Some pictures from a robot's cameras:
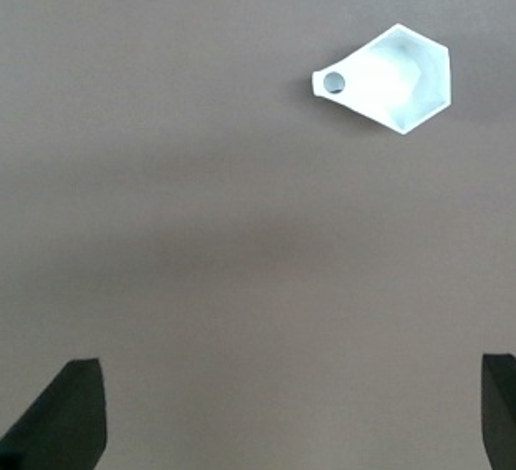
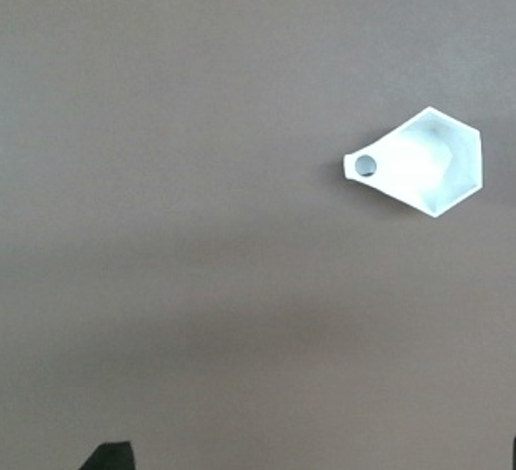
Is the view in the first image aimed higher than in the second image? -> no
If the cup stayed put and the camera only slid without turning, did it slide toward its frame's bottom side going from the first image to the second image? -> no
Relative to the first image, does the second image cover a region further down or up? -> up
